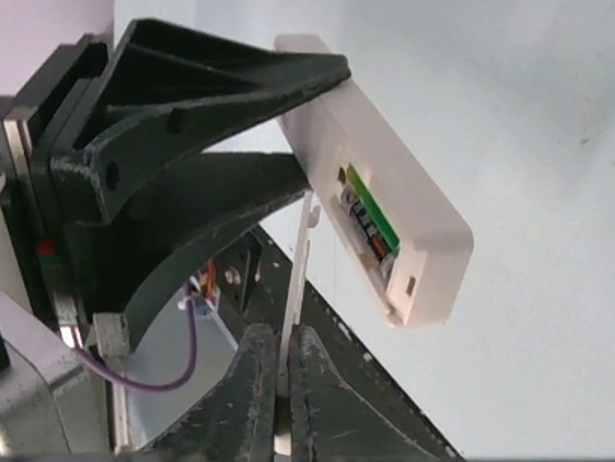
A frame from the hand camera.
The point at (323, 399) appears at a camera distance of 0.096 meters.
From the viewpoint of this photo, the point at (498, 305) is 0.302 meters away.
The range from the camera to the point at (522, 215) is 0.283 meters.
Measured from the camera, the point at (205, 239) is 0.231 meters away.
